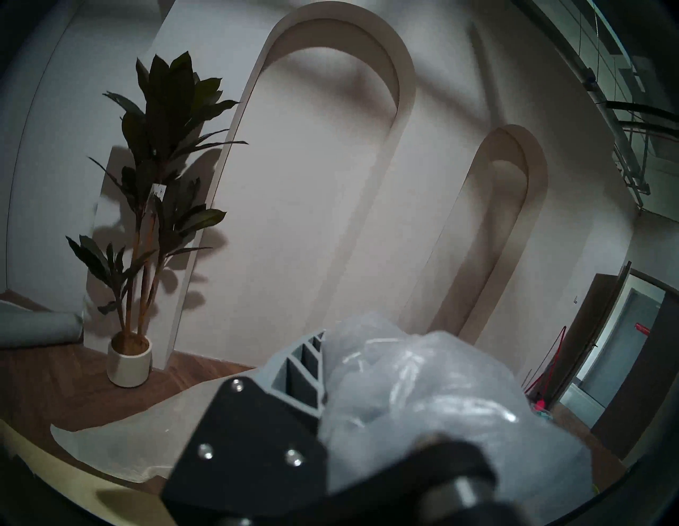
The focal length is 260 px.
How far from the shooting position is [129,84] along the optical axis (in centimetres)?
103.9

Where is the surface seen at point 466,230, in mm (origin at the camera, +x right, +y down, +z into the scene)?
(971, -227, 1832)

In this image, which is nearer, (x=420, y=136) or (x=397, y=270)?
(x=420, y=136)

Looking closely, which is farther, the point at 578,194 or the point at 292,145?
the point at 578,194

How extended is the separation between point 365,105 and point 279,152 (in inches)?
22.12

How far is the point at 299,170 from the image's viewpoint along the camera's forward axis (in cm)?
142.2

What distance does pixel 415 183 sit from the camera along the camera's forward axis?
1.417m

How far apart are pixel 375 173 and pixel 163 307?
1.374 meters

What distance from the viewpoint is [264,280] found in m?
1.565

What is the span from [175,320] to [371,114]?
160.8cm

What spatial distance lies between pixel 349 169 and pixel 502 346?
1.941 m

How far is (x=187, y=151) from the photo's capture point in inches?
37.95

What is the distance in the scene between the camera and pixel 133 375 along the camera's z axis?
3.711 ft

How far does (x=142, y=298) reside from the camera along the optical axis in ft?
3.704

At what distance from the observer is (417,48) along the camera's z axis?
1.188m

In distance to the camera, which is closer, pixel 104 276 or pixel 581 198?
pixel 104 276

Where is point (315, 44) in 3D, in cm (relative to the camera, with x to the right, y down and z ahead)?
(-10.1, -115.5, 123.5)

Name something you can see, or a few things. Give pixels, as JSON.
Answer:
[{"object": "wrapping", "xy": [422, 396]}]
